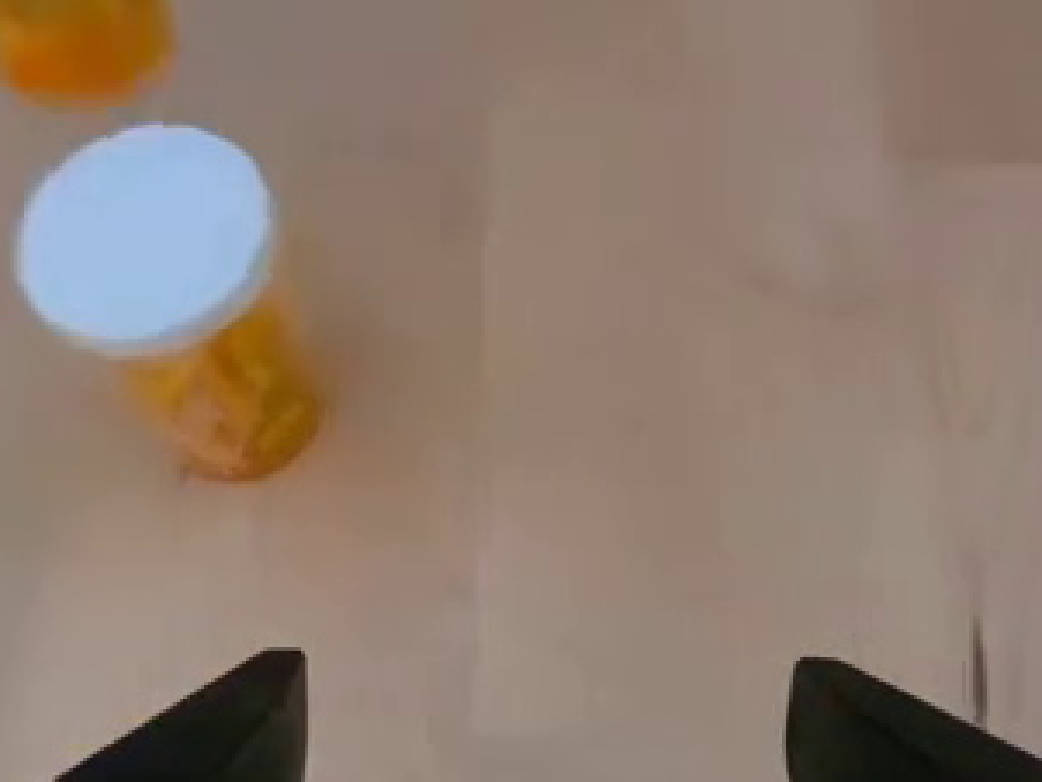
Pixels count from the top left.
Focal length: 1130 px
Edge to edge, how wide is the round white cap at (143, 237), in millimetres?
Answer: 45 millimetres
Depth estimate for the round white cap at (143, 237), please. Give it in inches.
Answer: 7.6 inches
